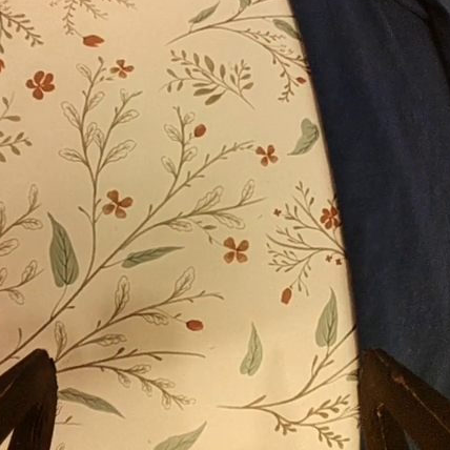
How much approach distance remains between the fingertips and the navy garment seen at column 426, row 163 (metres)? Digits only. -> 0.139
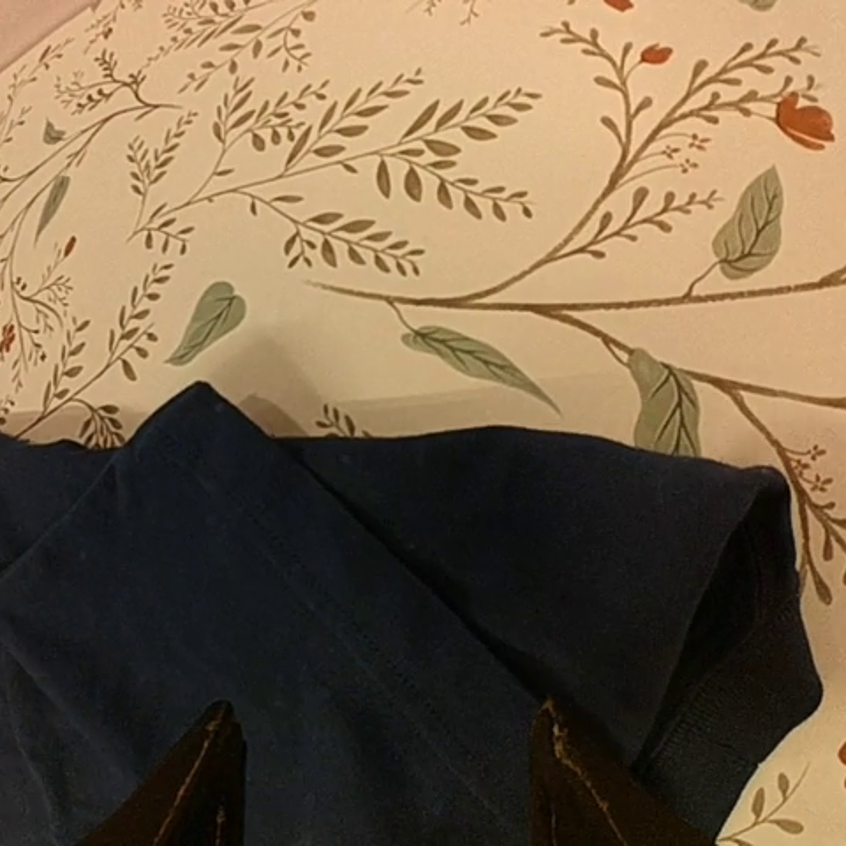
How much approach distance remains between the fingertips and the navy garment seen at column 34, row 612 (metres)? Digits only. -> 0.062
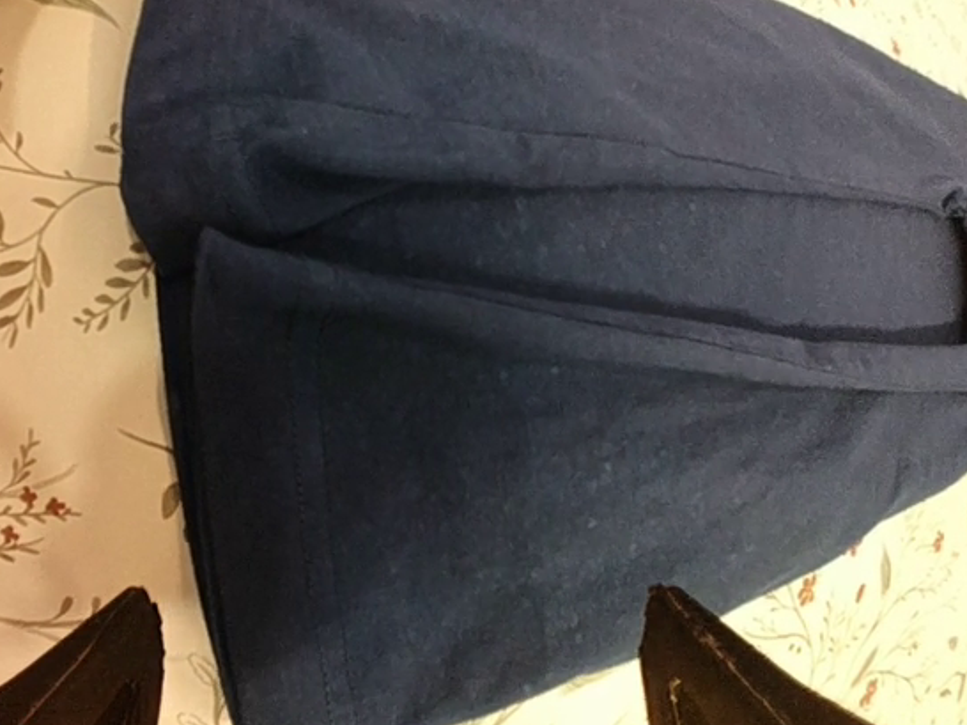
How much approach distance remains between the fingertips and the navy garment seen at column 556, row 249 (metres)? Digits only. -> 0.085
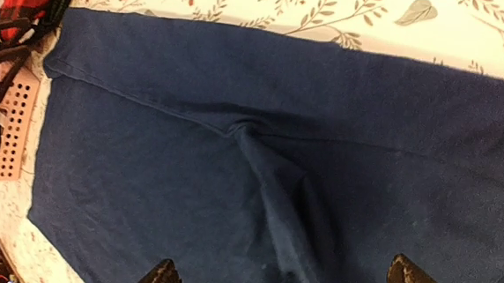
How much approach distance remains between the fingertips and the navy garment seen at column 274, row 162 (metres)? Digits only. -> 0.101
